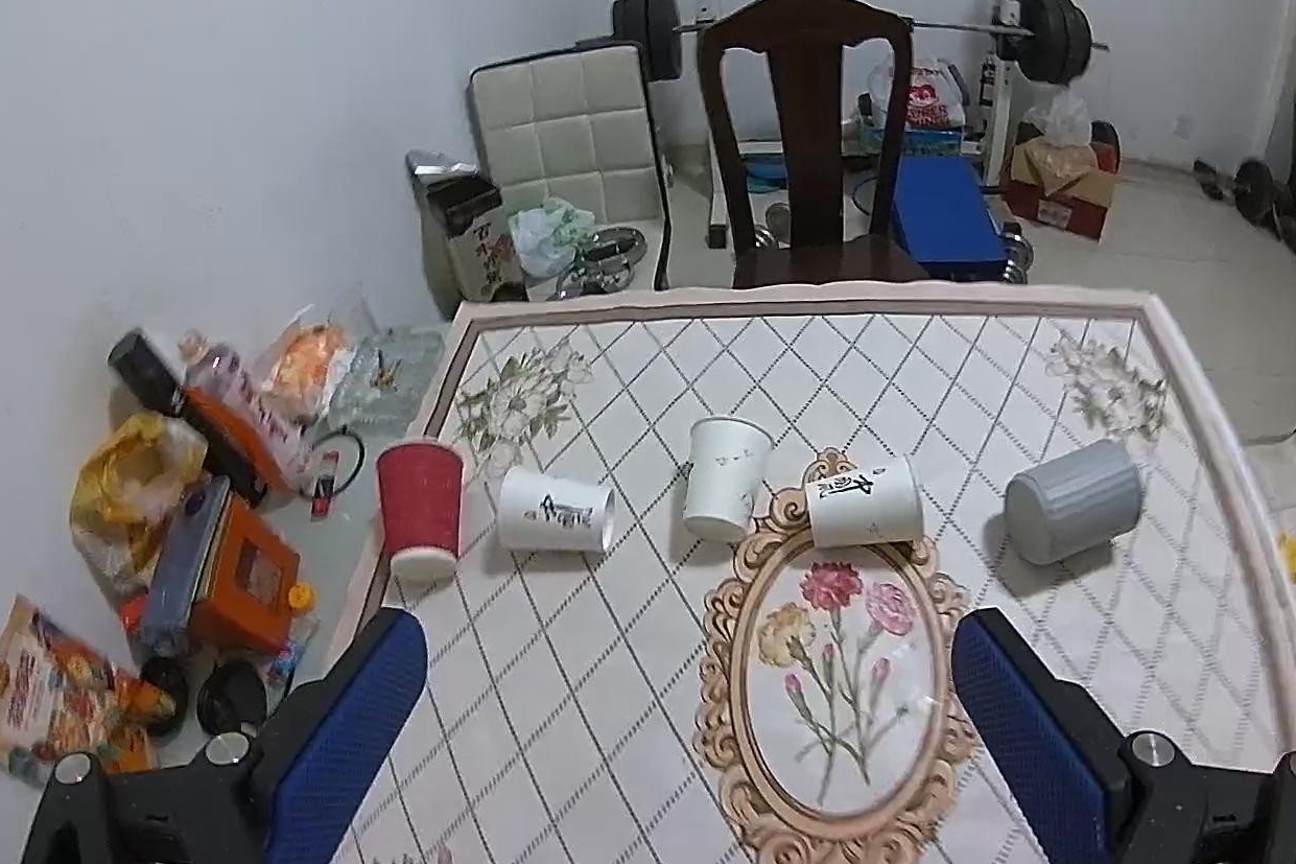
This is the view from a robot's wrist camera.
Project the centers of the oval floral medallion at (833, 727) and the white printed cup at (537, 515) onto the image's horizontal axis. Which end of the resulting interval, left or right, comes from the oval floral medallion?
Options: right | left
right
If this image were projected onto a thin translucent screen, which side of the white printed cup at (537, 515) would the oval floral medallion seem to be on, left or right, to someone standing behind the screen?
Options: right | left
left
